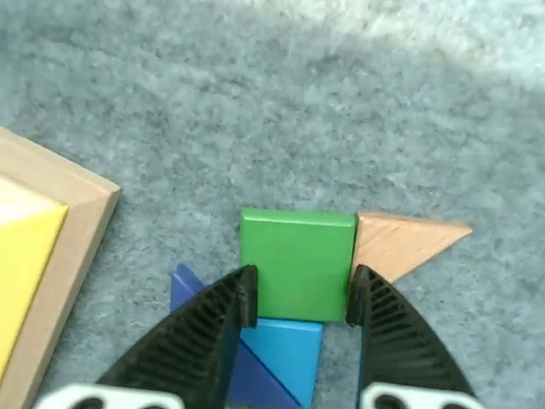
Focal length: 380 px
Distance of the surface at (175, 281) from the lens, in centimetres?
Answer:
Estimated at 12.5 centimetres.
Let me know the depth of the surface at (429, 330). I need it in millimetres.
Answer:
It's about 92 millimetres away.
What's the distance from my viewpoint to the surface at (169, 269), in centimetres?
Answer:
About 13.1 centimetres.
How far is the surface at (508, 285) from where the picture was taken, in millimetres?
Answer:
The surface at (508, 285) sits about 130 millimetres away.
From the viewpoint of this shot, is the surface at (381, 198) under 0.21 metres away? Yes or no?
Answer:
Yes.
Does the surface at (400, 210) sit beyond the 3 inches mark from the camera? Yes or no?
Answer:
Yes.
